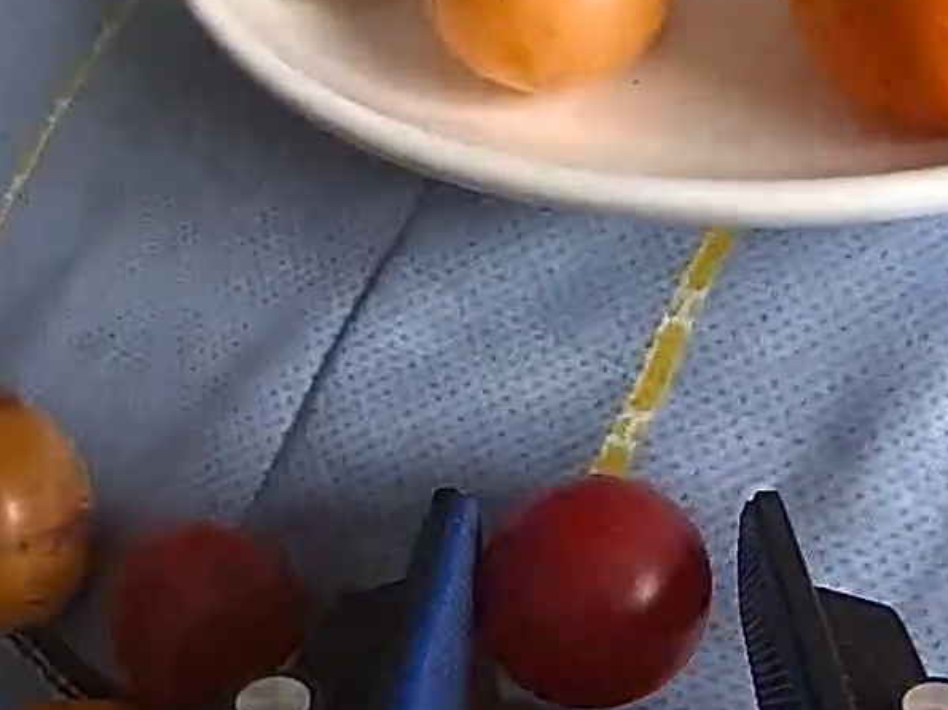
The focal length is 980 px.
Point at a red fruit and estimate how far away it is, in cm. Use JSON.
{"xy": [596, 585], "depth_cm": 11.0}
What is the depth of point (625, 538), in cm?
11.3
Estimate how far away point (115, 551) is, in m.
0.153
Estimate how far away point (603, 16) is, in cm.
13.3
